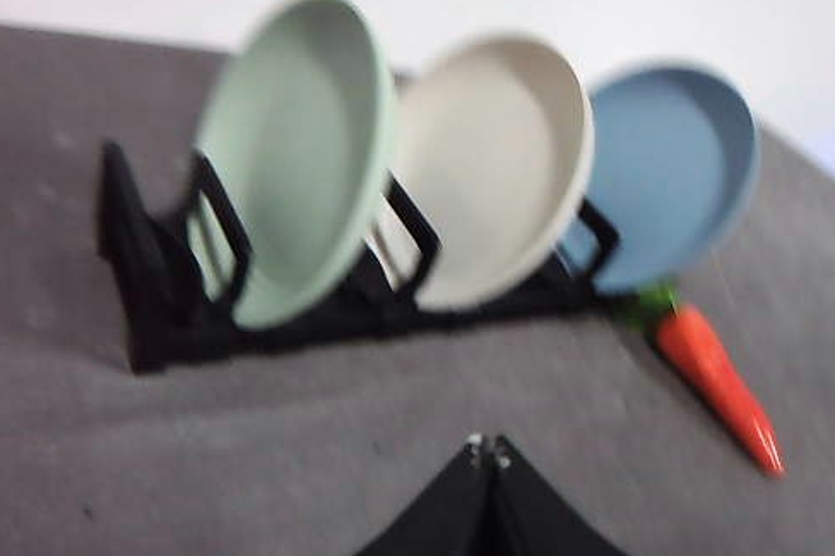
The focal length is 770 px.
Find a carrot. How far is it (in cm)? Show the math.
Position in the image: (686, 339)
Opposite edges: (666, 313), (784, 470)
Size in the image = √((784 - 666)² + (470 - 313)²) = 196 px
Actual size ≈ 14.0 cm
Distance = focal length · actual size / size in the image = 770 · 14.0 / 196 = 55.0 cm
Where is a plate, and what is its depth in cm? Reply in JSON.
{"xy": [298, 120], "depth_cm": 46.9}
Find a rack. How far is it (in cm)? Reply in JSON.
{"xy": [177, 325], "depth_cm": 44.0}
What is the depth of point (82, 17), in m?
0.700
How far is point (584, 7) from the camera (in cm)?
94.7
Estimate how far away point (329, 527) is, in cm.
39.4
